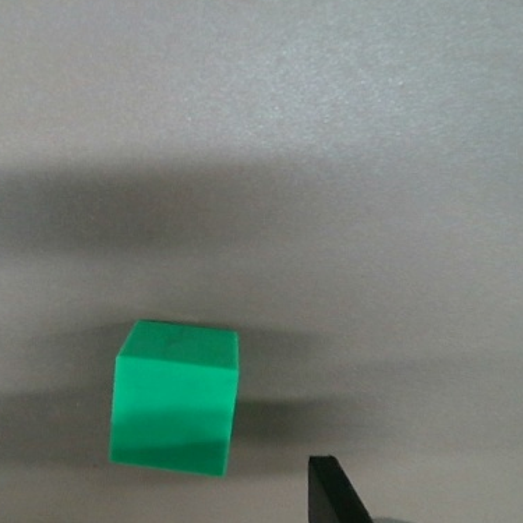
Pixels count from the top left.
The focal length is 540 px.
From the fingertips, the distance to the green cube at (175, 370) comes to 0.036m.
